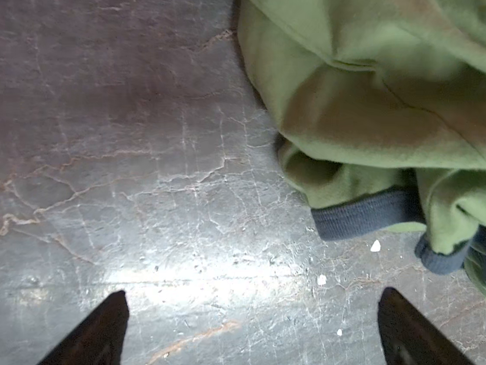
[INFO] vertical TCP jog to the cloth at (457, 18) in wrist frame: Up 75 mm
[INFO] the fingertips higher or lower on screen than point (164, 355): Higher
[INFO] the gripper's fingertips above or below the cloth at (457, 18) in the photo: Below
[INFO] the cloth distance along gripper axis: 71 mm
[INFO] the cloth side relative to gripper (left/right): Right
